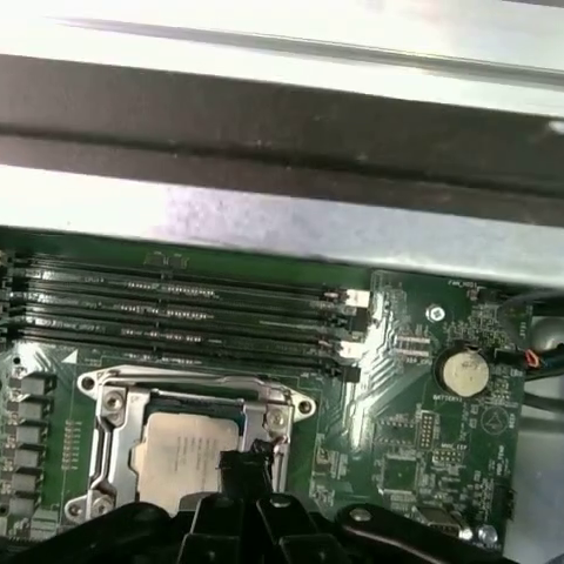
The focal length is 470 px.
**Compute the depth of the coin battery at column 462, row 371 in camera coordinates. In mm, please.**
about 198 millimeters

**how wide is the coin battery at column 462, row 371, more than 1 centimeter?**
yes

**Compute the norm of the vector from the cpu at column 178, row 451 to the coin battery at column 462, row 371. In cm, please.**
about 12.6 centimeters

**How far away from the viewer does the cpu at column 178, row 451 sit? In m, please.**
about 0.195 meters

